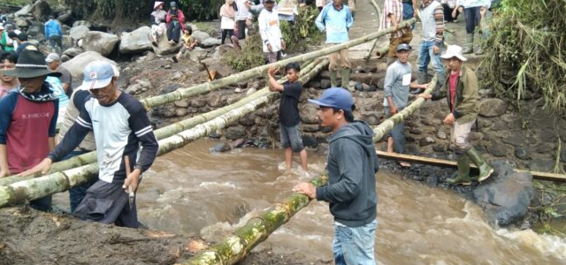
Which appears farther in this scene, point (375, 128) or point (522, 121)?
point (522, 121)

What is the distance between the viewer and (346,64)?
835 centimetres

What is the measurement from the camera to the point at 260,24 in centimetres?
903

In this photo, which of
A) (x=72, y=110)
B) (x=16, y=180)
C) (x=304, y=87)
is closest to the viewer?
(x=16, y=180)

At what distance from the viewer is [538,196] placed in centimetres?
633

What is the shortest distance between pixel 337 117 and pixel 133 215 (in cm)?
177

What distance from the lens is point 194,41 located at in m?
13.4

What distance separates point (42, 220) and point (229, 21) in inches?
407

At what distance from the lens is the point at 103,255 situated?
2.89 meters

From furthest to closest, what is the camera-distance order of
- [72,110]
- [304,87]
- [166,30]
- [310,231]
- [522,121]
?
[166,30], [304,87], [522,121], [310,231], [72,110]

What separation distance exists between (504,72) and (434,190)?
6.88ft

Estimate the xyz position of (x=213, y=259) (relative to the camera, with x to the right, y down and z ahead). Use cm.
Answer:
(-35, 64, 249)

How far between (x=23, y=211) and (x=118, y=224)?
721 millimetres

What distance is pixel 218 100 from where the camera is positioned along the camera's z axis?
31.1ft

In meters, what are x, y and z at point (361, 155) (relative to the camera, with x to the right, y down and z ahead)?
(0.48, 0.14, 3.01)

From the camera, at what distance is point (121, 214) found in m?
3.69

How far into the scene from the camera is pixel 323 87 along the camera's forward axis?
29.5 ft

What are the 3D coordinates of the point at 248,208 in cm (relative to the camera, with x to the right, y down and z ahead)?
(-44, 96, 617)

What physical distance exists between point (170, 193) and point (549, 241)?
184 inches

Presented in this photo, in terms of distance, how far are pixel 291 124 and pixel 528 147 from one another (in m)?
3.53

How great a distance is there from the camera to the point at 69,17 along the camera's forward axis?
83.6 feet

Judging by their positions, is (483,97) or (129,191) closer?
(129,191)

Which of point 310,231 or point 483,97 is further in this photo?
point 483,97
